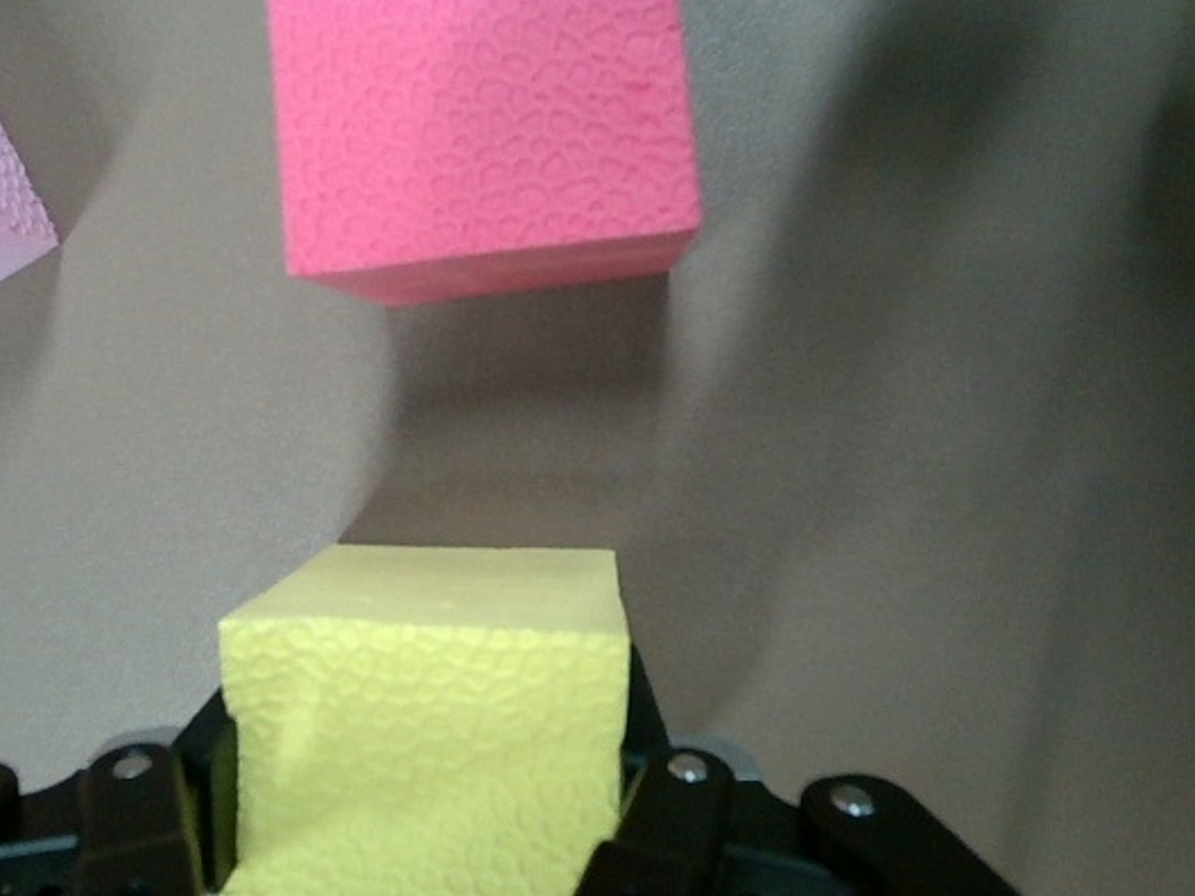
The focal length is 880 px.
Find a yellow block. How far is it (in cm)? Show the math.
Pixel: (428, 698)
Endpoints: (241, 729), (621, 729)
Apparent size = 621 - 241 = 380 px
Actual size: about 5.4 cm
Distance = focal length * actual size / apparent size = 880 * 5.4 / 380 = 12.5 cm
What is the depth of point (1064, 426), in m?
0.17
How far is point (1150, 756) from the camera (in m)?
0.17
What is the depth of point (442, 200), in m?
0.13
